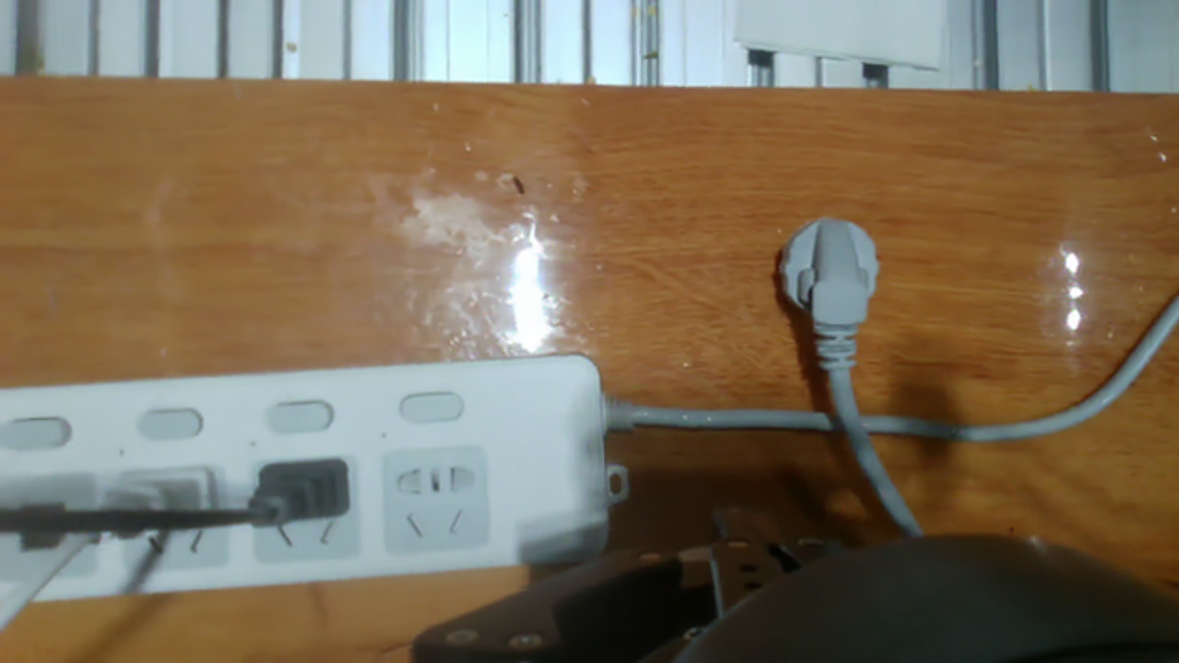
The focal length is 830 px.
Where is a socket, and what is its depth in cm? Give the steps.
Pixel: (435, 477)
Edges: (385, 503), (486, 497)
Apparent size = √((486 − 385)² + (503 − 497)²) = 101 px
Real size ≈ 3.3 cm
Depth = focal length × real size / apparent size = 830 × 3.3 / 101 = 27.1 cm
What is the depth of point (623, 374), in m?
0.314
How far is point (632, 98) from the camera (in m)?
0.318
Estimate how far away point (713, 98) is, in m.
0.321
